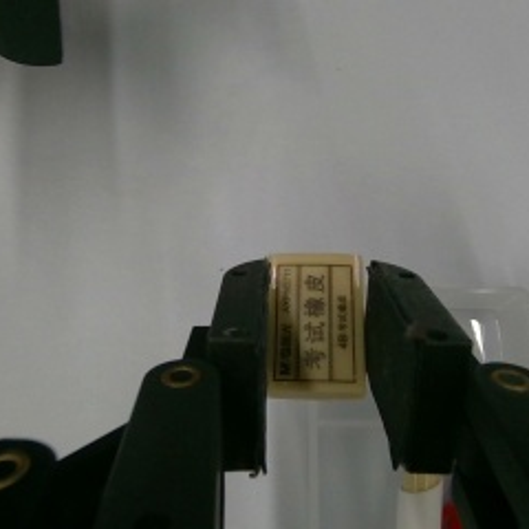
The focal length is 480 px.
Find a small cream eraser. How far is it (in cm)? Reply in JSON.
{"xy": [314, 292], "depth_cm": 9.3}
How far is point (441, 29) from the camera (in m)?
0.22
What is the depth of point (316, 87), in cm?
20.8
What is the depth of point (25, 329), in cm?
16.9
